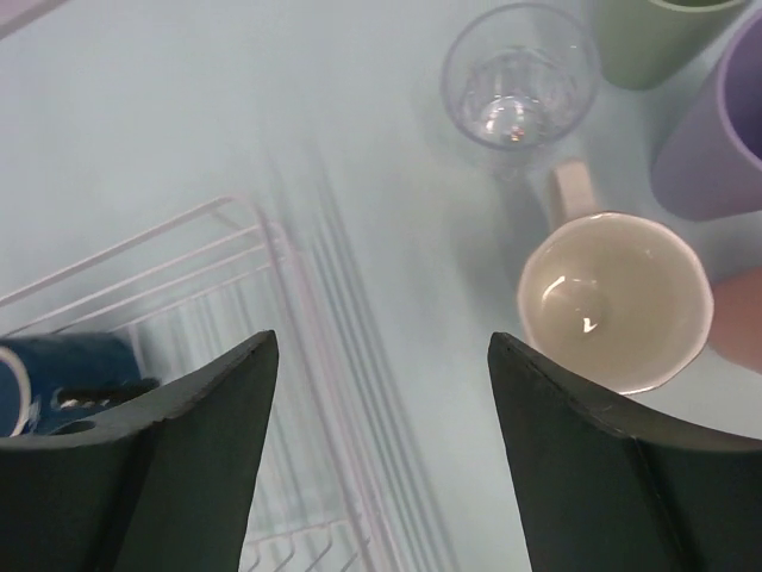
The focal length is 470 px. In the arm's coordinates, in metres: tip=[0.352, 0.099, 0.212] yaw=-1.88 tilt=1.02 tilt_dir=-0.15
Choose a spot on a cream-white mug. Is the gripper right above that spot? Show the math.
Cream-white mug: at (617, 304)
Going straight down, the gripper lands at: (454, 340)
Gap right in the picture ≈ 0.107 m
Gap up in the picture ≈ 0.022 m
Picture right, in the arm's axes = (cos(yaw), sin(yaw)) = (cos(-1.88), sin(-1.88)) = (-0.304, -0.953)
Picture up, in the arm's axes = (-sin(yaw), cos(yaw)) = (0.953, -0.304)
Move = gap right * picture right + gap up * picture up = 0.107 * (-0.304, -0.953) + 0.022 * (0.953, -0.304) = (-0.012, -0.109) m
Goal = tip + move = (0.352, 0.099) + (-0.012, -0.109) = (0.340, -0.010) m
Length of the move = sqrt((-0.012)^2 + (-0.109)^2) = 0.110 m
Lined up (within 0.02 m)? 0.110 >= 0.02, so no
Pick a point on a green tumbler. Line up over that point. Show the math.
Green tumbler: at (649, 38)
Going straight down, the gripper lands at: (454, 340)
Gap right in the picture ≈ 0.116 m
Gap up in the picture ≈ 0.158 m
Picture right, in the arm's axes = (cos(yaw), sin(yaw)) = (cos(-1.88), sin(-1.88)) = (-0.304, -0.953)
Picture up, in the arm's axes = (-sin(yaw), cos(yaw)) = (0.953, -0.304)
Move = gap right * picture right + gap up * picture up = 0.116 * (-0.304, -0.953) + 0.158 * (0.953, -0.304) = (0.115, -0.159) m
Goal = tip + move = (0.352, 0.099) + (0.115, -0.159) = (0.467, -0.060) m
Length of the move = sqrt(0.115^2 + (-0.159)^2) = 0.196 m
Lined up before the move (within 0.02 m)? 0.196 >= 0.02, so no
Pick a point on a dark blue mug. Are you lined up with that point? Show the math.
Dark blue mug: at (60, 378)
Going straight down, the gripper lands at: (454, 340)
Gap right in the picture ≈ -0.250 m
Gap up in the picture ≈ -0.024 m
Picture right, in the arm's axes = (cos(yaw), sin(yaw)) = (cos(-1.88), sin(-1.88)) = (-0.304, -0.953)
Picture up, in the arm's axes = (-sin(yaw), cos(yaw)) = (0.953, -0.304)
Move = gap right * picture right + gap up * picture up = -0.250 * (-0.304, -0.953) + (-0.024) * (0.953, -0.304) = (0.053, 0.246) m
Goal = tip + move = (0.352, 0.099) + (0.053, 0.246) = (0.405, 0.345) m
Length of the move = sqrt(0.053^2 + 0.246^2) = 0.252 m
Lined up (within 0.02 m)? 0.252 >= 0.02, so no
